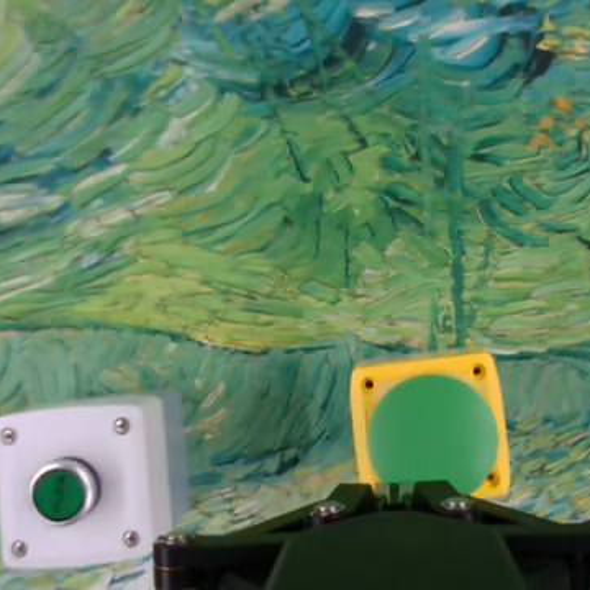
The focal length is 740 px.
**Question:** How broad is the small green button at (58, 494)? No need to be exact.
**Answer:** The small green button at (58, 494) is roughly 24 mm across.

